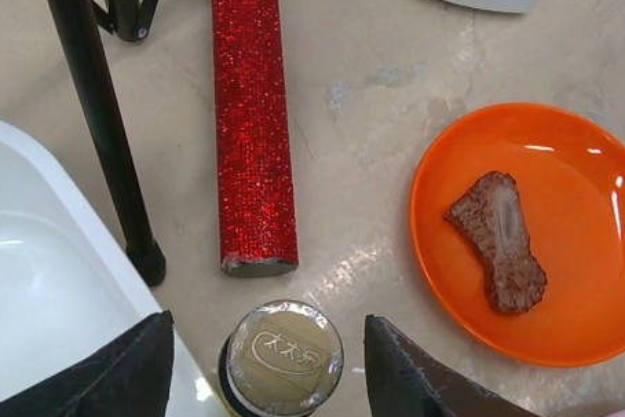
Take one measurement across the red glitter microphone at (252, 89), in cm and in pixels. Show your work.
Real span ≈ 3.7 cm
Opposite edges: (215, 91), (284, 88)
Span in pixels = √((284 − 215)² + (91 − 88)²) = 69 px
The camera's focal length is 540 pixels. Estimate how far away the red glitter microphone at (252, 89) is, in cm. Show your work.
Depth = focal length × real span ÷ span in pixels = 540 × 3.7 ÷ 69 = 29.0 cm
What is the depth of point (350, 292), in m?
0.29
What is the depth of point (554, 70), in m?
0.34
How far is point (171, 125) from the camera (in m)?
0.31
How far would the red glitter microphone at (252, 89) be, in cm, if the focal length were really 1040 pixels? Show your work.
Depth = focal length × real span ÷ span in pixels = 1040 × 3.7 ÷ 69 = 55.8 cm
